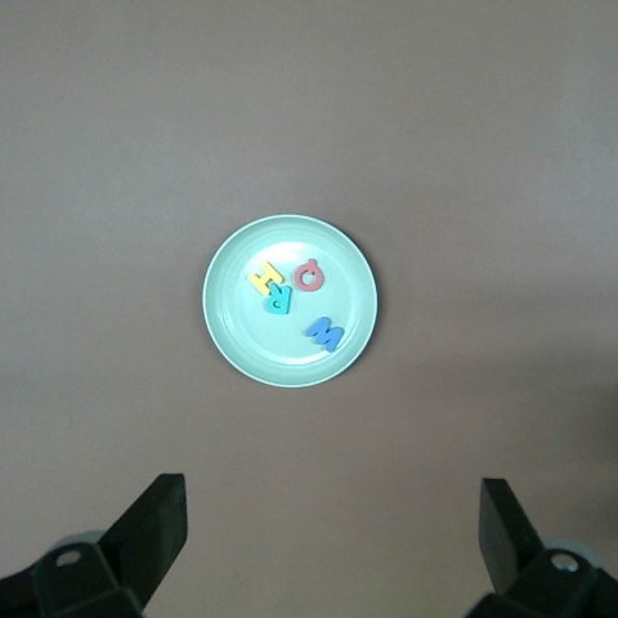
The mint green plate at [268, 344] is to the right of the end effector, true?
no

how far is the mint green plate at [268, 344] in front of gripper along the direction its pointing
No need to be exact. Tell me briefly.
The axial distance from the jaws to the mint green plate at [268, 344] is 43 centimeters.

